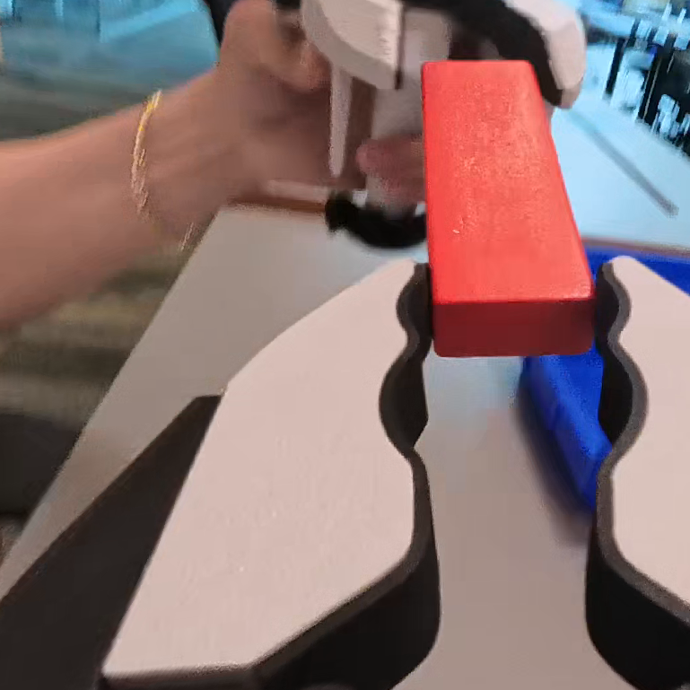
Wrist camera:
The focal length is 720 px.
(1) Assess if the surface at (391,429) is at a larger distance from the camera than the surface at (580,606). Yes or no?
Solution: no
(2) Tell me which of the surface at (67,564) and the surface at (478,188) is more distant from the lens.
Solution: the surface at (478,188)
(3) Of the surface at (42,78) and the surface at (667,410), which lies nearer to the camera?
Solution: the surface at (667,410)
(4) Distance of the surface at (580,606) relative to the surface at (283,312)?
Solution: about 349 mm
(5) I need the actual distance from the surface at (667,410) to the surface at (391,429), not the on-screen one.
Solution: about 35 mm
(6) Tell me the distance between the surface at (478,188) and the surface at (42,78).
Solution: about 4546 mm
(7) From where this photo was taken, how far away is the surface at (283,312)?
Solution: about 627 mm
